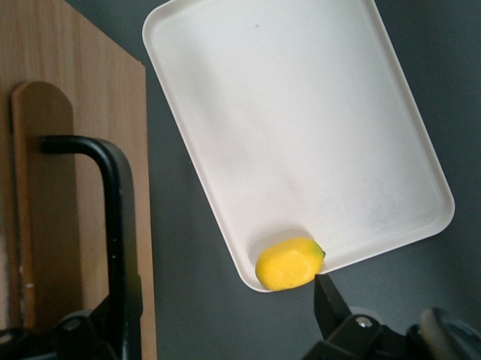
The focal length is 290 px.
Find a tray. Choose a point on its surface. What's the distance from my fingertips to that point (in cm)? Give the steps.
Where the fingertips would meet: pixel (225, 279), depth ≈ 15.5 cm
Tray: pixel (289, 97), depth ≈ 35.3 cm
Forward = object depth - fingertip depth = 35.3 - 15.5 = 19.8 cm
Right of the fingertips ≈ 6.6 cm
Down from the fingertips ≈ -15.5 cm
Distance = sqrt(forward^2 + right^2 + down^2) = sqrt(19.8^2 + 6.6^2 + (-15.5)^2) = 26.0 cm
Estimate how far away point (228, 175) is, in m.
0.369
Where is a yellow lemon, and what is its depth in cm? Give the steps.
Location: (291, 262)
Edge pixels: (258, 277), (321, 250)
Apparent size = sqrt((321 - 258)^2 + (277 - 250)^2) = 69 px
Physical size ≈ 8.0 cm
Depth = focal length * physical size / apparent size = 290 * 8.0 / 69 = 33.6 cm
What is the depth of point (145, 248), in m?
0.233
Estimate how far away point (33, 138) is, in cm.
11.7
